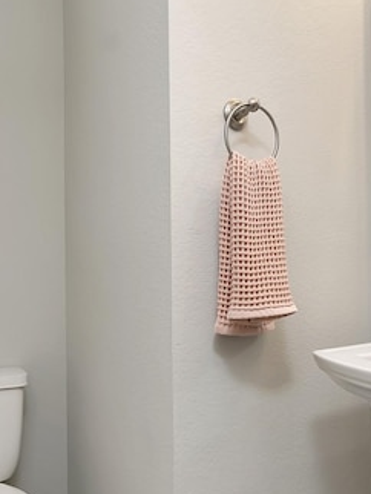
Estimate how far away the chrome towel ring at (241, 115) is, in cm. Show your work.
Edges: (231, 101), (231, 153)
Real size: about 12.3 cm
Size in pixels = 153 - 101 = 52 px
Focal length: about 440 px
Depth = focal length * real size / size in pixels = 440 * 12.3 / 52 = 104.1 cm
